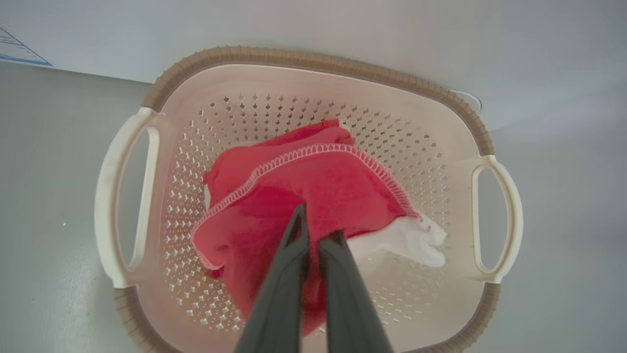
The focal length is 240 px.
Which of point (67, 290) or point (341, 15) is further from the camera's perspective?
point (67, 290)

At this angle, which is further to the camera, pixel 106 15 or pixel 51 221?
pixel 51 221

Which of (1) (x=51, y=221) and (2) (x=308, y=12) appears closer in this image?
(2) (x=308, y=12)

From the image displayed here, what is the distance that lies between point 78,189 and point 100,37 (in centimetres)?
18.3

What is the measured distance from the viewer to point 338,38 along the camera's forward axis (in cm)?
20.3

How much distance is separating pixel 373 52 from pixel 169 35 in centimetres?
18.5

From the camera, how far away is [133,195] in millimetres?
243

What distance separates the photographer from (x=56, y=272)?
262 millimetres

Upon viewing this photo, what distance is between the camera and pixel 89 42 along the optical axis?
0.710ft

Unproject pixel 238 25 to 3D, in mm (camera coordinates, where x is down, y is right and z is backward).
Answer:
(-136, -64, -192)

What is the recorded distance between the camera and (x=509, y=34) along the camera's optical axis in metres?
0.183

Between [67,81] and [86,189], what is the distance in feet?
0.477

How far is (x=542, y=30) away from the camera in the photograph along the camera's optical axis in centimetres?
17.4

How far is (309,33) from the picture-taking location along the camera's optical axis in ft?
0.648

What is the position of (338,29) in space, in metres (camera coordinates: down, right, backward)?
(-0.132, 0.019, -0.192)

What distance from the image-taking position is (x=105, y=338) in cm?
26.9

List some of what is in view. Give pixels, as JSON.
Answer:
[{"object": "small blue label", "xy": [20, 51]}, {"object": "clothes", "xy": [318, 181]}]

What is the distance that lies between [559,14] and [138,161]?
387mm
